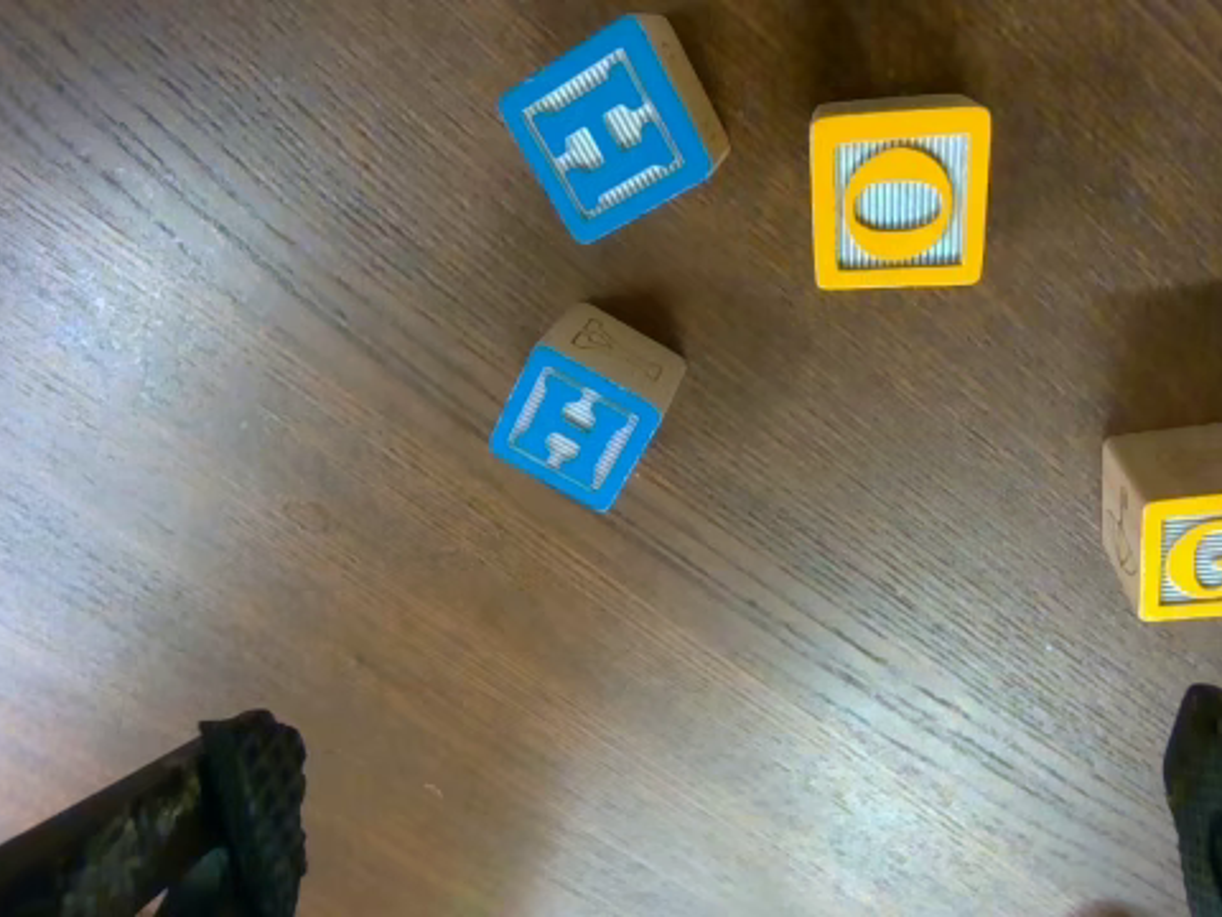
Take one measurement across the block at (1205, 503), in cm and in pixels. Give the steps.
Actual span ≈ 4.1 cm
Edges: (1199, 425), (1214, 616)
Span in pixels = √((1214 − 1199)² + (616 − 425)²) = 192 px
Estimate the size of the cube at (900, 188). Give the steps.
Actual span ≈ 3.2 cm
Edges: (898, 99), (904, 287)
Span in pixels = √((904 − 898)² + (287 − 99)²) = 188 px
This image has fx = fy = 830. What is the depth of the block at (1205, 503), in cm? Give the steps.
Depth = focal length × actual span ÷ span in pixels = 830 × 4.1 ÷ 192 = 17.7 cm
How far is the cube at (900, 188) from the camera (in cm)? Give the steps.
Depth = focal length × actual span ÷ span in pixels = 830 × 3.2 ÷ 188 = 14.1 cm
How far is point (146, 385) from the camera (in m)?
0.223
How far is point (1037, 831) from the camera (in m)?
0.252
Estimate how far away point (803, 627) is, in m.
0.228
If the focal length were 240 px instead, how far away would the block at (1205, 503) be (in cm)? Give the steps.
Depth = focal length × actual span ÷ span in pixels = 240 × 4.1 ÷ 192 = 5.1 cm
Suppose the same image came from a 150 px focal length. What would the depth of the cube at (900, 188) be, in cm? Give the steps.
Depth = focal length × actual span ÷ span in pixels = 150 × 3.2 ÷ 188 = 2.6 cm
